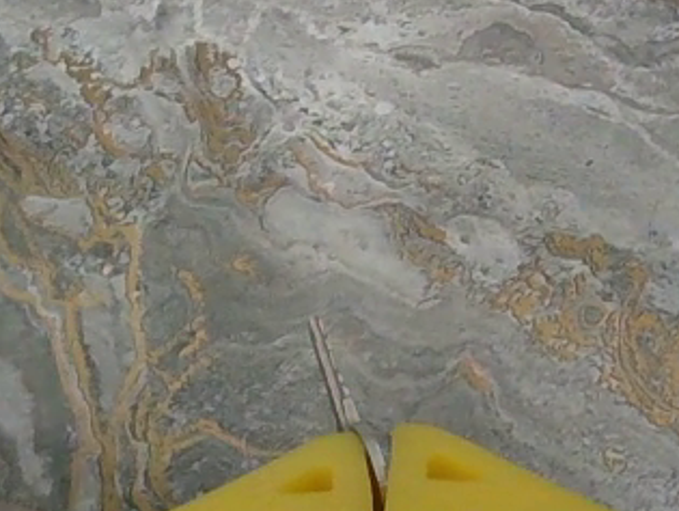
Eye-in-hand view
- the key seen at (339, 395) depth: 17.5 centimetres.
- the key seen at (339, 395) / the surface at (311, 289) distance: 2.3 centimetres.
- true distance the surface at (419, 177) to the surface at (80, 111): 7.9 centimetres.
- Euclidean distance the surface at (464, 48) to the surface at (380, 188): 3.9 centimetres.
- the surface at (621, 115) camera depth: 18.4 centimetres.
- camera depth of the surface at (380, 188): 18.5 centimetres.
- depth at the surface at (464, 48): 18.9 centimetres.
